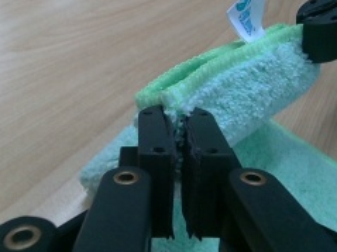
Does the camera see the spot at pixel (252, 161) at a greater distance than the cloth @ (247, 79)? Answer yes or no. yes
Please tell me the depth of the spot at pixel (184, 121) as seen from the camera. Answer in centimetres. Roughly 10.0 cm from the viewpoint.
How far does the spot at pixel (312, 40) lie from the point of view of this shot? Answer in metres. 0.147 m.
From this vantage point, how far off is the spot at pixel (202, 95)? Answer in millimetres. About 106 mm.
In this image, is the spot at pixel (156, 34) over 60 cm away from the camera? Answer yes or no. no
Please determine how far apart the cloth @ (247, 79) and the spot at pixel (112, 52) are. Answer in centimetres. Around 15.5 cm, point to point.
